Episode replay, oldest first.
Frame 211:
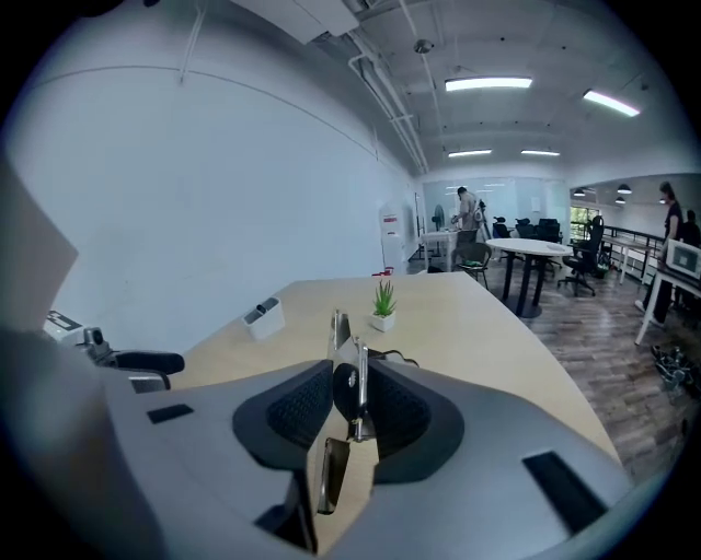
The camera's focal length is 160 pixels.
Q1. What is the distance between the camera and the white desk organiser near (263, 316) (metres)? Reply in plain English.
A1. It's about 0.467 metres away.

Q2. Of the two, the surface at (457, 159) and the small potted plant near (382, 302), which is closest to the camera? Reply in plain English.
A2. The nearer one is the small potted plant near (382, 302).

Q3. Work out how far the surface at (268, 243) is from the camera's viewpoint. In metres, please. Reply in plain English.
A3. It's 0.944 metres away.

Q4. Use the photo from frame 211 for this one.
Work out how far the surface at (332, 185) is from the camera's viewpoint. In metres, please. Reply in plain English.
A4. Roughly 1.456 metres from the viewpoint.

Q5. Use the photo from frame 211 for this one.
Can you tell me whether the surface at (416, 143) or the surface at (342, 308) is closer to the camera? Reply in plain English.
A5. Closer: the surface at (342, 308)

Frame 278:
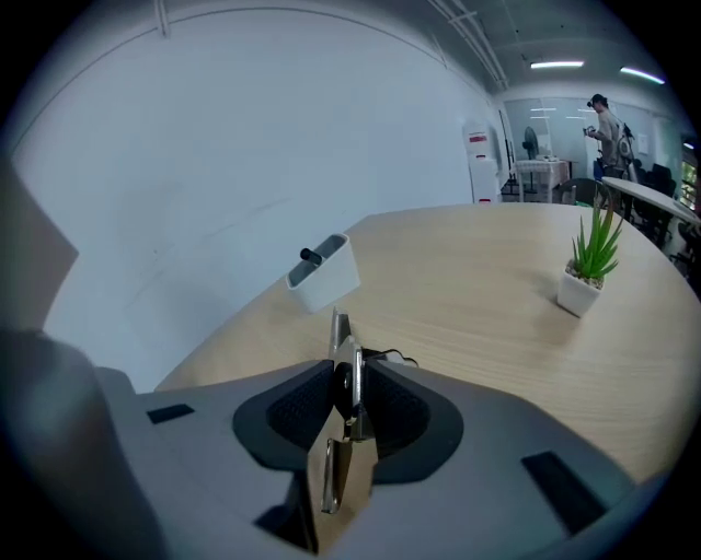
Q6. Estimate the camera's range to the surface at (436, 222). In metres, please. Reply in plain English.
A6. The depth is 0.429 metres.

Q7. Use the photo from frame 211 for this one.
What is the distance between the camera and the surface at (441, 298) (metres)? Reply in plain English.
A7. The depth is 0.548 metres.

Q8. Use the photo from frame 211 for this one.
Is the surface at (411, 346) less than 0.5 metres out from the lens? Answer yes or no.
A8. yes

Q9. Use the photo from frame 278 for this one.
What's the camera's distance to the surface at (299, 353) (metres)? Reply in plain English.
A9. Its depth is about 0.220 metres.

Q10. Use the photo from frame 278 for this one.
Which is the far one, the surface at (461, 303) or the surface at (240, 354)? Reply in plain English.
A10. The more distant is the surface at (240, 354).

